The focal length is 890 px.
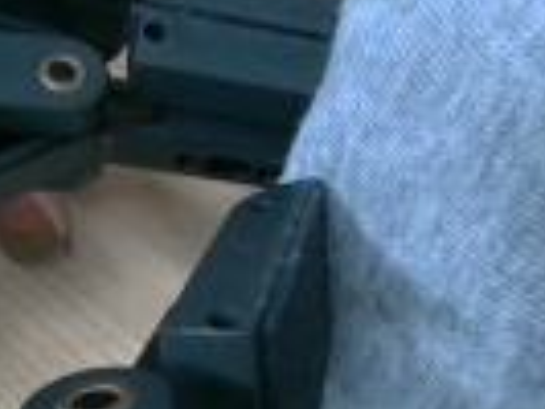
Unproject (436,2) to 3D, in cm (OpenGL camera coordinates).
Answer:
(1.5, 1.8, -7.8)

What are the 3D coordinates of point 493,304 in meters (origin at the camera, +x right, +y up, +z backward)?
(0.020, -0.009, -0.077)

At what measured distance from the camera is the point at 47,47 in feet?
0.352

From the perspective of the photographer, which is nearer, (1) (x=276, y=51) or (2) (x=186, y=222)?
(1) (x=276, y=51)

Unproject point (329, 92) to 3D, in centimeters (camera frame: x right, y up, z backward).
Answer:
(0.6, 1.1, -9.1)

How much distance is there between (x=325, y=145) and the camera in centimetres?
8.9

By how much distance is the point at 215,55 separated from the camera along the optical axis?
0.370ft

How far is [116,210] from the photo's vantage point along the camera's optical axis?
0.522 ft

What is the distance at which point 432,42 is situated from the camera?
7.8 centimetres

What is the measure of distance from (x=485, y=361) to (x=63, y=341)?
9.3 cm

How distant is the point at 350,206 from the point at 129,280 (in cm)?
7.3

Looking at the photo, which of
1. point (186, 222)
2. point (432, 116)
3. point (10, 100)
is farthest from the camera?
point (186, 222)

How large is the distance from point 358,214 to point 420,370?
0.052 feet

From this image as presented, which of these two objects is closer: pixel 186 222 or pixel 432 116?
pixel 432 116

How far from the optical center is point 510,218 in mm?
75

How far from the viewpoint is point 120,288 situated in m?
0.152

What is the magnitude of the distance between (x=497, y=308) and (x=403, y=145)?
17mm

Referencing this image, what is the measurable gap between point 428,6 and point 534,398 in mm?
36

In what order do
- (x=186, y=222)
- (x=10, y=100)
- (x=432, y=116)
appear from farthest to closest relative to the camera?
(x=186, y=222) → (x=10, y=100) → (x=432, y=116)

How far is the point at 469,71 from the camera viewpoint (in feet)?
0.247

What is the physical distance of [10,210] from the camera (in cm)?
15.7
